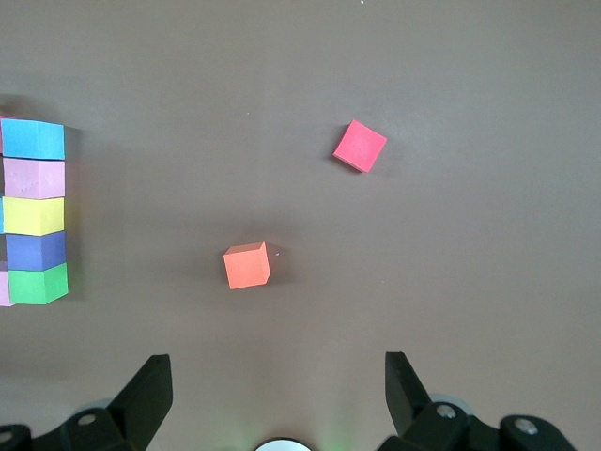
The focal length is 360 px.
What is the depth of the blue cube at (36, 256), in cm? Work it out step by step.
Physical span: about 5.9 cm
Opposite edges: (35, 236), (37, 271)
Apparent span = sqrt((37 - 35)^2 + (271 - 236)^2) = 35 px
Depth = focal length * physical span / apparent span = 360 * 5.9 / 35 = 60.7 cm
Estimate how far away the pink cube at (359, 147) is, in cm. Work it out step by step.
Physical span: about 6.3 cm
Opposite edges: (349, 164), (370, 129)
Apparent span = sqrt((370 - 349)^2 + (164 - 129)^2) = 41 px
Depth = focal length * physical span / apparent span = 360 * 6.3 / 41 = 55.3 cm
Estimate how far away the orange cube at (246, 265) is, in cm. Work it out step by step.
Physical span: about 6.9 cm
Opposite edges: (226, 268), (268, 262)
Apparent span = sqrt((268 - 226)^2 + (268 - 262)^2) = 42 px
Depth = focal length * physical span / apparent span = 360 * 6.9 / 42 = 59.1 cm
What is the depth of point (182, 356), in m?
0.688
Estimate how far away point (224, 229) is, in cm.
64.6
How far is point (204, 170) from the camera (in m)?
0.631
